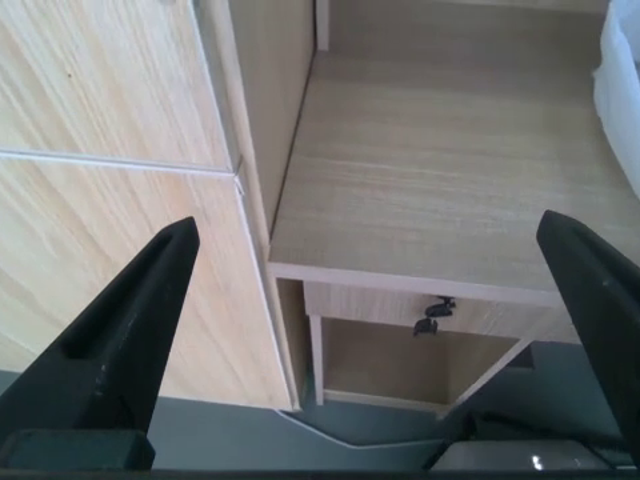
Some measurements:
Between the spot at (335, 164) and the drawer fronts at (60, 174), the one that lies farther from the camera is the spot at (335, 164).
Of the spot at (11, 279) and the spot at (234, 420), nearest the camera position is the spot at (11, 279).
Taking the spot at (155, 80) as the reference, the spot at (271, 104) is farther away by 4.3 inches.
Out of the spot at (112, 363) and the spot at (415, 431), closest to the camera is the spot at (112, 363).
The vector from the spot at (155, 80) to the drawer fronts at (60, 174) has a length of 5.4 inches.
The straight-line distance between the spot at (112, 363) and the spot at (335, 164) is 15.8 inches.
